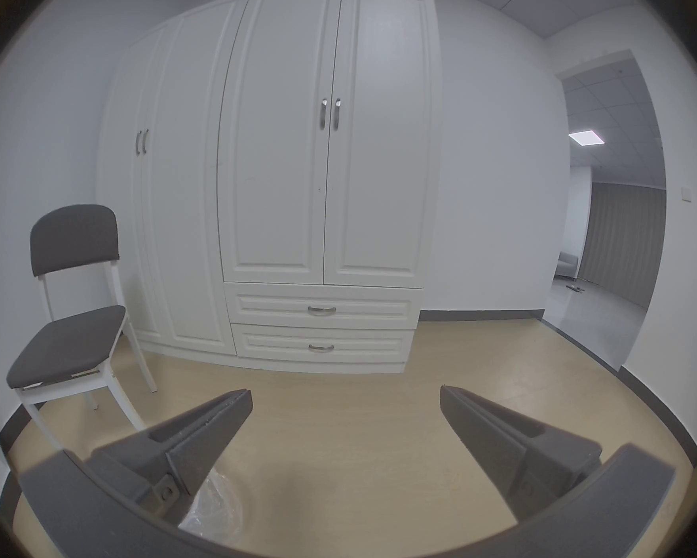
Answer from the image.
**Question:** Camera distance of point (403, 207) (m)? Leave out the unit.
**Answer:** 0.701

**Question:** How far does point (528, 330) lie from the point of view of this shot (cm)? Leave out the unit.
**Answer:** 135.6

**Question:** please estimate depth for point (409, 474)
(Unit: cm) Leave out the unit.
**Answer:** 46.3

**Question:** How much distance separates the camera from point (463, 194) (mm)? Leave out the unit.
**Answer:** 1195

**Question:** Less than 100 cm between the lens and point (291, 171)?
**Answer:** Yep

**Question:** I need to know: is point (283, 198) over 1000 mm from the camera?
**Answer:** Nope

